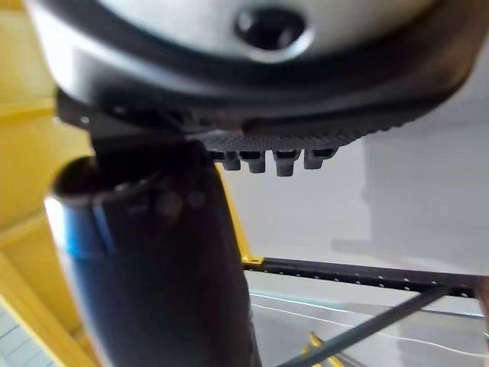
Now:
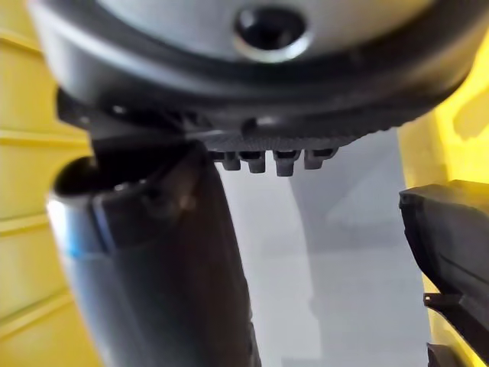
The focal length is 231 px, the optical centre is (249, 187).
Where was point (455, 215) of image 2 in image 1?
out of view
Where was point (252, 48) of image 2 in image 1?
moved
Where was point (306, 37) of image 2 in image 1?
moved
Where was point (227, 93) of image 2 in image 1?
moved
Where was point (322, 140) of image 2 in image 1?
on the gripper
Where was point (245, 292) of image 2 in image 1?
on the gripper
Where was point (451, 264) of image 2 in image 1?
out of view
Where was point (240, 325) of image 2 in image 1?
on the gripper
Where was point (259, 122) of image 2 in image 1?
moved
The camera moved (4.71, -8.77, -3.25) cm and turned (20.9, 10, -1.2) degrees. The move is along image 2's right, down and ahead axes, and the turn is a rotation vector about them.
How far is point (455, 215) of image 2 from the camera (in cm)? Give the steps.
Same point in image 1: out of view, so can't triangulate
Depth ≈ 8.2 cm
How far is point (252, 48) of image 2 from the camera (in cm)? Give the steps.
Same point in image 1: it moved, so can't triangulate
Depth ≈ 7.9 cm
